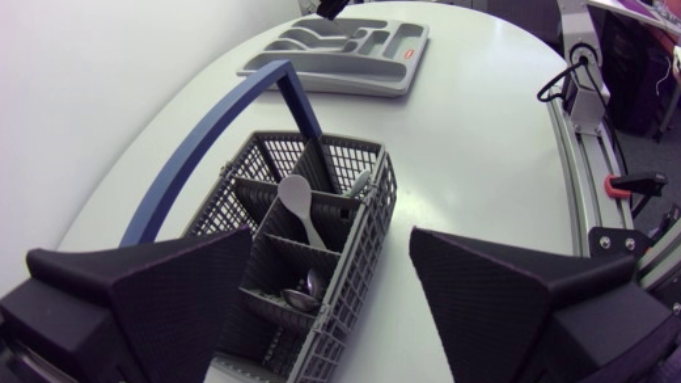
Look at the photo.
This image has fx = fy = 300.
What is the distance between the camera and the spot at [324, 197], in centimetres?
25.4 centimetres
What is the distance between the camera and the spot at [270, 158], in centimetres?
33.3 centimetres
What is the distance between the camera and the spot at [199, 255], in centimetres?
6.7 centimetres
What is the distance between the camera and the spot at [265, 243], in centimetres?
23.6 centimetres
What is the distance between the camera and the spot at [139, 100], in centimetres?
61.3 centimetres
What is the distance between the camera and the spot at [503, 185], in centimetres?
34.2 centimetres
